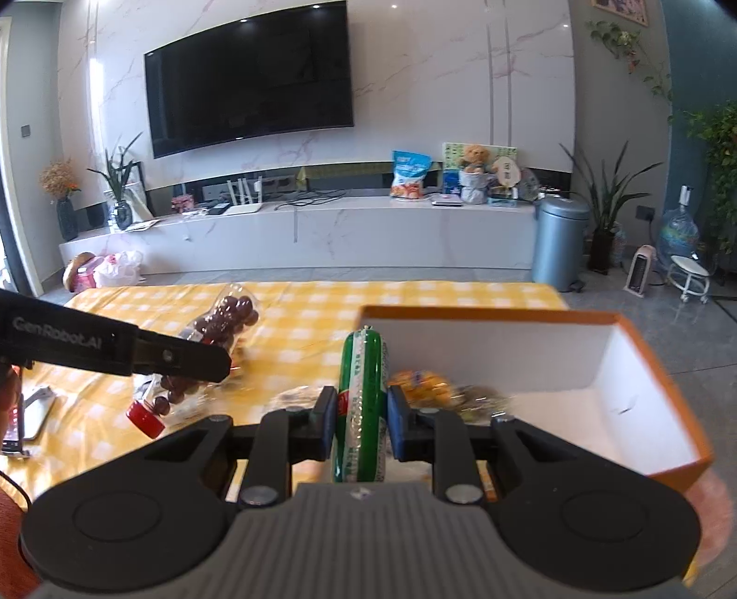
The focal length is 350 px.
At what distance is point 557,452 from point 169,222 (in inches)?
83.11

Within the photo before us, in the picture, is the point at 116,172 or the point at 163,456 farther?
the point at 116,172

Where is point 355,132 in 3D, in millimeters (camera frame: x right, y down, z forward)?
(-63, -844, 1634)

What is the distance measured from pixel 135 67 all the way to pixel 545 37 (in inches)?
92.60

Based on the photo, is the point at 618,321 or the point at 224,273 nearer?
the point at 618,321

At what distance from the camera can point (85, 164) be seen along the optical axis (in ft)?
5.81

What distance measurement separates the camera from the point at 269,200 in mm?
1807

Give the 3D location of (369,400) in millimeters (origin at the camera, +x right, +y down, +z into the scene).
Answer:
(0, 38, 129)

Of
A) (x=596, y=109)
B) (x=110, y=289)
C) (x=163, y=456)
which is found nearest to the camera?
(x=163, y=456)

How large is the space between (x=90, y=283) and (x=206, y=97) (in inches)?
50.97

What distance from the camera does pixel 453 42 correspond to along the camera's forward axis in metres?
1.35

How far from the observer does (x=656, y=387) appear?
8.98 inches

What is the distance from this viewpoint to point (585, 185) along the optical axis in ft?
5.23

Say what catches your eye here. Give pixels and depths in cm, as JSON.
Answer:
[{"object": "green sausage", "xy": [361, 398], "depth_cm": 12.9}, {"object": "orange box", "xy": [647, 366], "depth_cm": 25.0}]

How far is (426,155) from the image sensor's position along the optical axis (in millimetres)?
1645

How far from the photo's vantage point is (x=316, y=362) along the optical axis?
455 mm

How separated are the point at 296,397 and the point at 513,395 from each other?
0.25 m

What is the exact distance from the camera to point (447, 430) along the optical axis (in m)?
0.09
